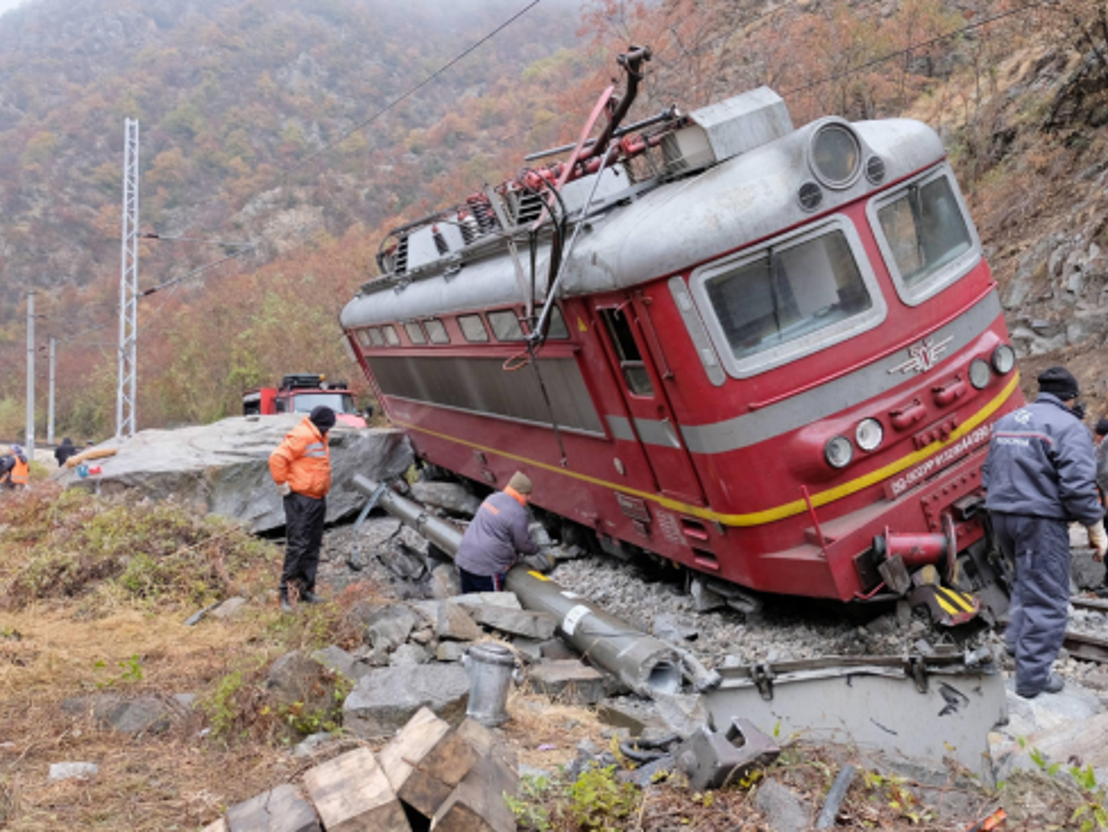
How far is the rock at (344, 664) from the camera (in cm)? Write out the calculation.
Endpoints: (315, 650), (364, 675)
Actual span ≈ 31.2 cm
Span in the image = √((364 − 315)² + (675 − 650)²) = 55 px
Focal length ≈ 960 px
Depth = focal length × actual span / span in the image = 960 × 31.2 / 55 = 544.6 cm
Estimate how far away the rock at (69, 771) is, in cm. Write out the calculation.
Endpoints: (48, 772), (98, 769)
Actual span ≈ 22.7 cm
Span in the image = √((98 − 48)² + (772 − 769)²) = 50 px
Depth = focal length × actual span / span in the image = 960 × 22.7 / 50 = 435.8 cm
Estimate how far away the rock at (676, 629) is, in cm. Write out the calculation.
Endpoints: (653, 621), (699, 637)
Actual span ≈ 36.9 cm
Span in the image = √((699 − 653)² + (637 − 621)²) = 49 px
Depth = focal length × actual span / span in the image = 960 × 36.9 / 49 = 722.9 cm
